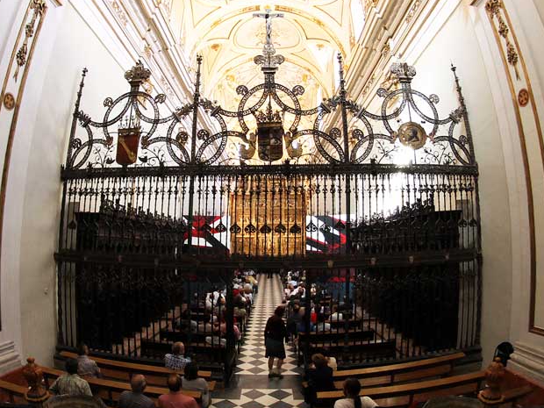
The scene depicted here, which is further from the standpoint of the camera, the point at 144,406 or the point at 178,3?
the point at 178,3

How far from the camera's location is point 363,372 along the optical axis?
5525 millimetres

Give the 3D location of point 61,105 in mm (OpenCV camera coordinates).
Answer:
(-3405, -1593, 6442)

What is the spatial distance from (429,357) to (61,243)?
5.65 metres

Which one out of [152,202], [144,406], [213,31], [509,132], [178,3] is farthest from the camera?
[213,31]

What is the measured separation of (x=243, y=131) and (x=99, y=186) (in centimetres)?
333

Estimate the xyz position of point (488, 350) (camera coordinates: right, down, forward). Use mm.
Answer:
(2994, 2030, 6047)

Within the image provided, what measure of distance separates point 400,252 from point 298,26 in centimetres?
1465

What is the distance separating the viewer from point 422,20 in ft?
26.8

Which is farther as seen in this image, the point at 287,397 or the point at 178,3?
the point at 178,3

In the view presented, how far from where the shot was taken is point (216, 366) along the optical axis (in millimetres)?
6027

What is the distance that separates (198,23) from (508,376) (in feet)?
49.5

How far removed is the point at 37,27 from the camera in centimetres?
548

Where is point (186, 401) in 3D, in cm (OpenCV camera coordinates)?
(-85, 193, 409)

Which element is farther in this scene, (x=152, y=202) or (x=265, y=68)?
(x=152, y=202)

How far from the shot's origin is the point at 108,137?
620 centimetres

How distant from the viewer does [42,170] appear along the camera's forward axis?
231 inches

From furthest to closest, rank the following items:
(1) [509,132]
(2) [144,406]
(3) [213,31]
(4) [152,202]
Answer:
(3) [213,31]
(4) [152,202]
(1) [509,132]
(2) [144,406]

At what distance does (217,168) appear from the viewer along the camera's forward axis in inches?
231

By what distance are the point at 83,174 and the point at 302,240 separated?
3.54 meters

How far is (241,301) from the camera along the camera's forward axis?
9.30m

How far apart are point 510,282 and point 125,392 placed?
4891mm

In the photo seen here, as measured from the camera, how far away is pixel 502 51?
546 centimetres
